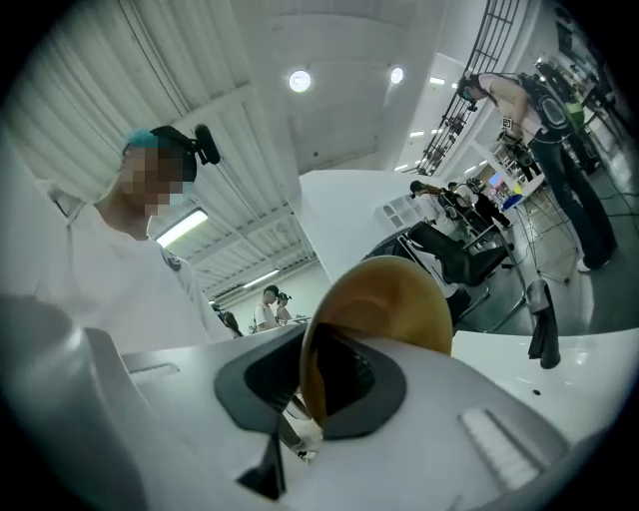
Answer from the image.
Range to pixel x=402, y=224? Approx. 2.59 metres
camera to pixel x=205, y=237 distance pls Approx. 2.32 metres
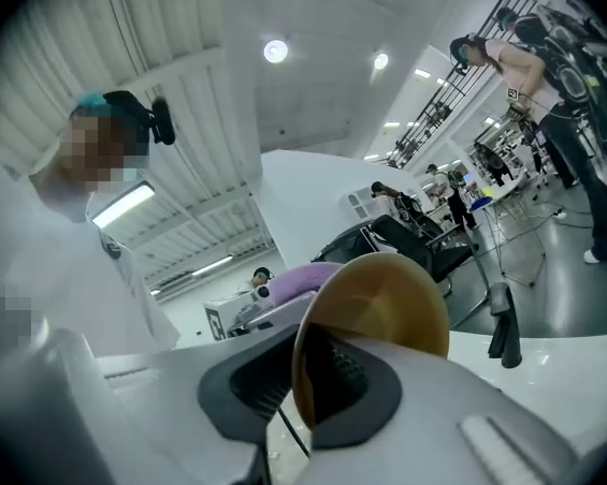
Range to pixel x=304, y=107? Approx. 4.33 metres
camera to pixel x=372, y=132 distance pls Approx. 5.97 metres
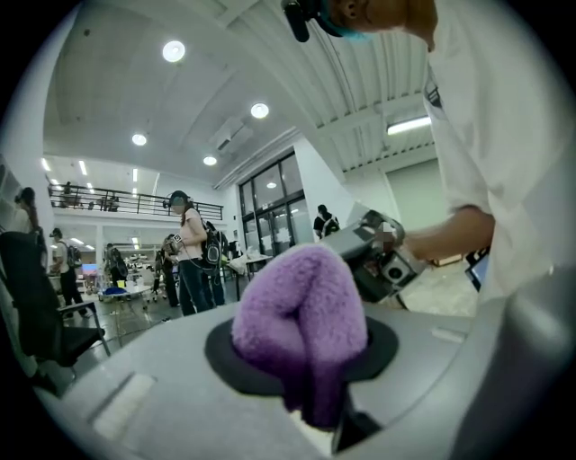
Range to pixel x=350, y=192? Approx. 3.65 metres
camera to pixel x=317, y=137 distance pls Approx. 1.88 metres
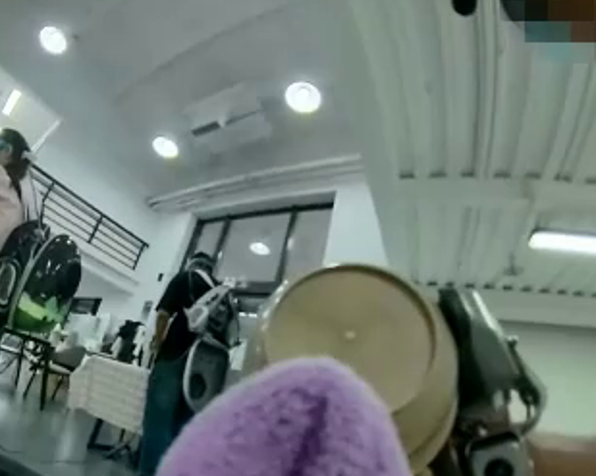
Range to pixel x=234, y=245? Approx. 6.27 metres
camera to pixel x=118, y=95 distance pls Approx. 5.46 metres
